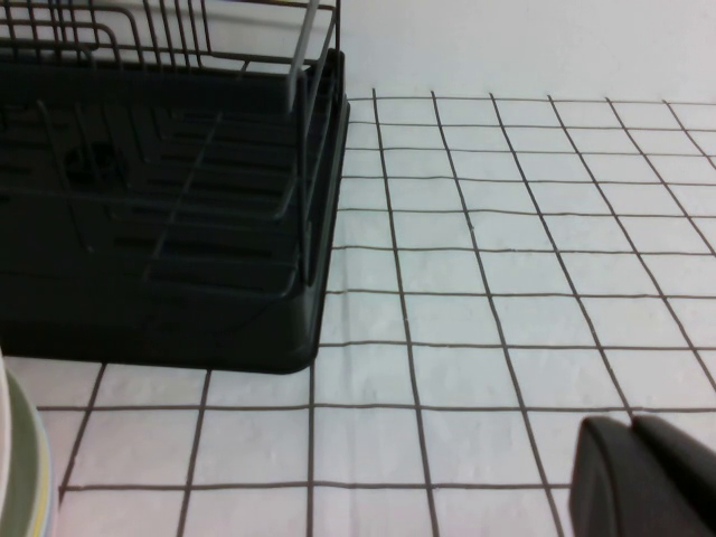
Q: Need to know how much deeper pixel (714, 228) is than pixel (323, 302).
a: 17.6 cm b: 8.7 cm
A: b
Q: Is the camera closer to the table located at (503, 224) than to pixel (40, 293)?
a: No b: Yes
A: a
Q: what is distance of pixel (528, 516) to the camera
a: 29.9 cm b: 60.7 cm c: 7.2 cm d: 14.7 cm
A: a
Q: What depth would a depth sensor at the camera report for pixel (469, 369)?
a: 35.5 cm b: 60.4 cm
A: a
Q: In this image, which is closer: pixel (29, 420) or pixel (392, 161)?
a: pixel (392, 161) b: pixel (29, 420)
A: b
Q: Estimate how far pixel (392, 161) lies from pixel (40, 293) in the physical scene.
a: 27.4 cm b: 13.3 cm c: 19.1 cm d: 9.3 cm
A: a
